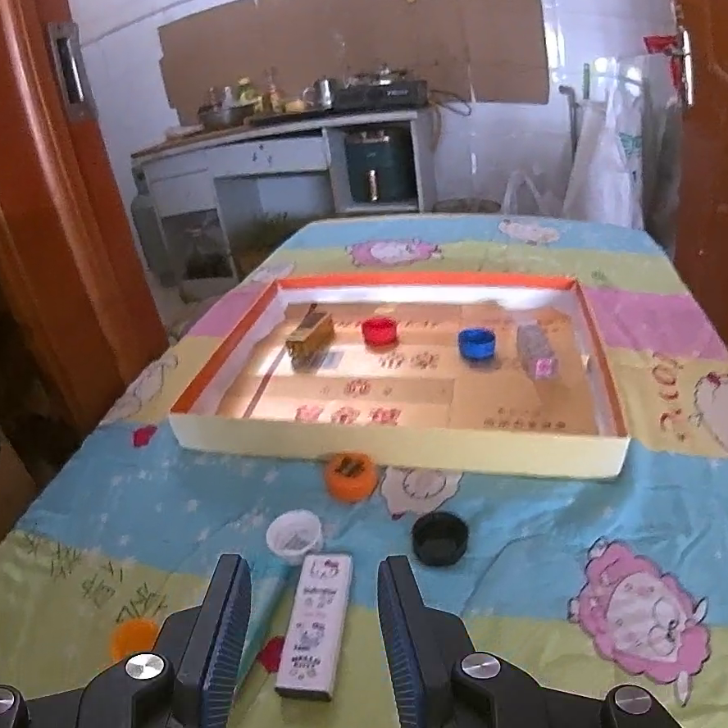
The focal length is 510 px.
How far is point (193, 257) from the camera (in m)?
2.201
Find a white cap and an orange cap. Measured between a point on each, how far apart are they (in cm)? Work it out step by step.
White cap: pixel (295, 534), depth ≈ 27.4 cm
Orange cap: pixel (350, 476), depth ≈ 30.0 cm
Gap across the image ≈ 4.3 cm
Depth gap = 30.0 − 27.4 = 2.6 cm
Distance = √(gap across the image² + depth gap²) = √(4.3² + 2.6²) = 5.0 cm
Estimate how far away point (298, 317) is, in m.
0.494
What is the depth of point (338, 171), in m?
1.729
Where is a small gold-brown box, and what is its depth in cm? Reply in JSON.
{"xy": [311, 337], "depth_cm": 42.4}
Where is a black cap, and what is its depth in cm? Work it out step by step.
Location: (440, 538)
Edges: (411, 539), (468, 539)
Apparent span = 468 − 411 = 57 px
Real span ≈ 3.0 cm
Depth = focal length × real span / apparent span = 510 × 3.0 / 57 = 26.8 cm
